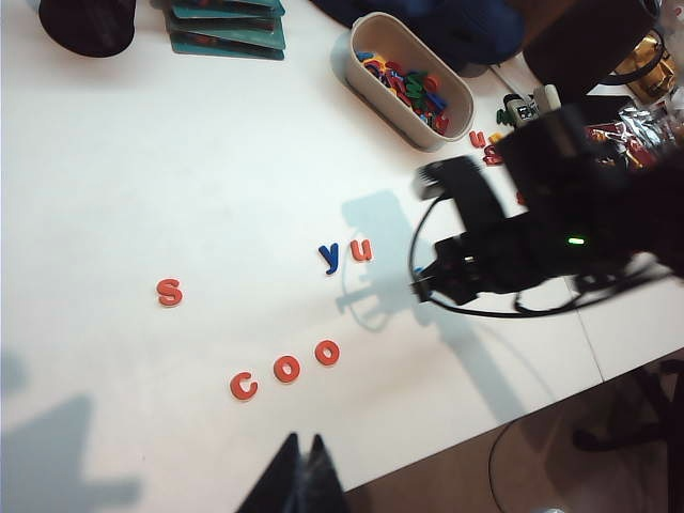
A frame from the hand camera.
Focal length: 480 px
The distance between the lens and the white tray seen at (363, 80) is 593 mm.
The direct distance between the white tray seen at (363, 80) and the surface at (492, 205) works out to 268 mm.
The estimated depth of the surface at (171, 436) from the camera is 404 mm.
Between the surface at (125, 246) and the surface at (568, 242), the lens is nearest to the surface at (568, 242).
